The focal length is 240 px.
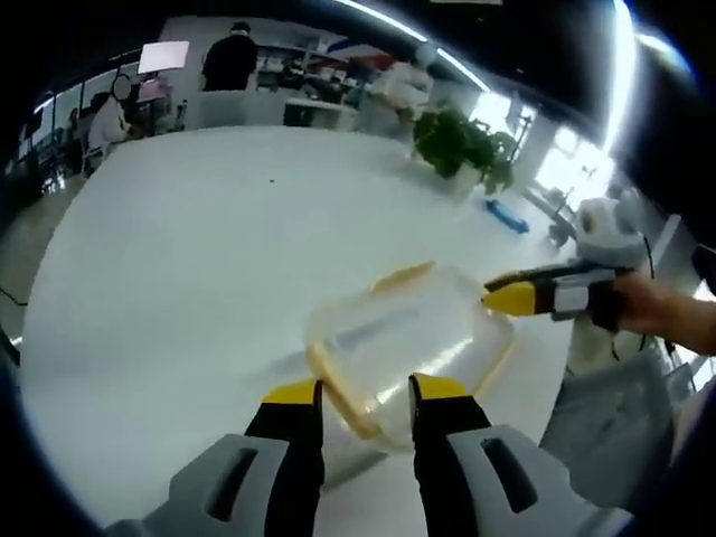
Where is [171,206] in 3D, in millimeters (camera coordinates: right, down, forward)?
(-353, -118, 316)

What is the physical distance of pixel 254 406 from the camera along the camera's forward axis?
158 millimetres

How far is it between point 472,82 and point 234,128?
525.7cm

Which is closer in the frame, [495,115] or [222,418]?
[222,418]

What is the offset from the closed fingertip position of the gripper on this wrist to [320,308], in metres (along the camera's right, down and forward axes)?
(-0.047, -0.009, 0.135)

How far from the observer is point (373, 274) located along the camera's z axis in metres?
0.33

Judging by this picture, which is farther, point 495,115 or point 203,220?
point 495,115

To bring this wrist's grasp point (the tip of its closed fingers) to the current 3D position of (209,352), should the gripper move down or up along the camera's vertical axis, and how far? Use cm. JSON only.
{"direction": "down", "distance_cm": 2.6}

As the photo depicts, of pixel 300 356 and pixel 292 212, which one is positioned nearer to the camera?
pixel 300 356

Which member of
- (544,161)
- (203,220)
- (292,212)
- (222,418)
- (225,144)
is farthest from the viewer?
(544,161)

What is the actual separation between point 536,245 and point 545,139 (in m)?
4.38

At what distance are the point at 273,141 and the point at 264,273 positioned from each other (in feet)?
2.09

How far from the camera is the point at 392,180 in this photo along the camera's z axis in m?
0.66

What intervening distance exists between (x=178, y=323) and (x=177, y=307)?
0.02m

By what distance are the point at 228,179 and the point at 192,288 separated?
0.33 m

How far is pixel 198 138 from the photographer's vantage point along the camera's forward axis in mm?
580

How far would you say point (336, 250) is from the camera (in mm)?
347

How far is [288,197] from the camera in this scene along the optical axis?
0.43 m

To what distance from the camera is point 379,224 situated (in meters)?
0.45

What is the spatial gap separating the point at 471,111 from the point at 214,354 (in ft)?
18.31

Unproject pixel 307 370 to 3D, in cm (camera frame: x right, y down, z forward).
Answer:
(-5.3, 9.1, 19.9)

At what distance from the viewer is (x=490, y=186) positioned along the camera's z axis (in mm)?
714

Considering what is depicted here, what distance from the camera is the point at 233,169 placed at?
18.70 inches

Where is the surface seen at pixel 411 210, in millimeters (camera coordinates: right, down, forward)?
(108, -140, 536)

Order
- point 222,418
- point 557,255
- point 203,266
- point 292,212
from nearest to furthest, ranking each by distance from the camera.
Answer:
1. point 222,418
2. point 203,266
3. point 292,212
4. point 557,255

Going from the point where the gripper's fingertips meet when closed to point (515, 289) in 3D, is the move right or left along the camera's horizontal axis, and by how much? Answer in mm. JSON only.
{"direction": "right", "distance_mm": 138}

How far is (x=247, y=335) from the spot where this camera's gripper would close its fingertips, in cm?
14.0
